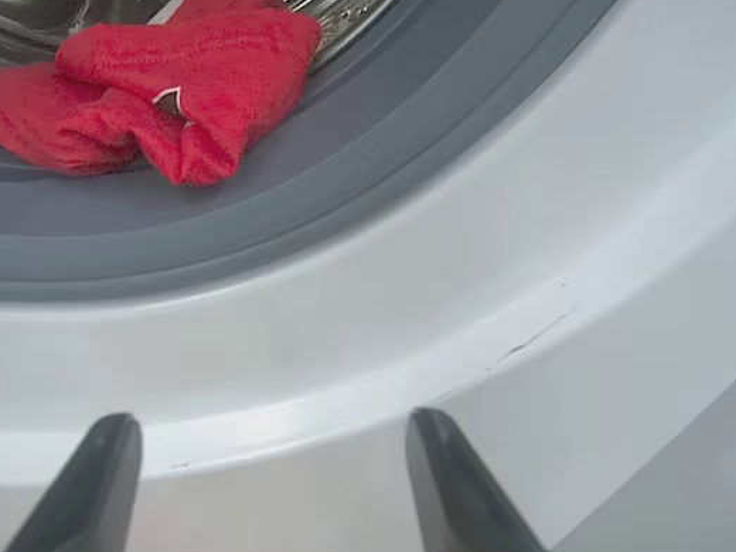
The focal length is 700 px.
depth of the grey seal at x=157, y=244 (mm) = 201
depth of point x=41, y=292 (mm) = 205
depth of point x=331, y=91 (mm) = 210
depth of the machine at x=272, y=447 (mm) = 259
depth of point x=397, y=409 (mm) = 258
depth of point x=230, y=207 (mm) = 199
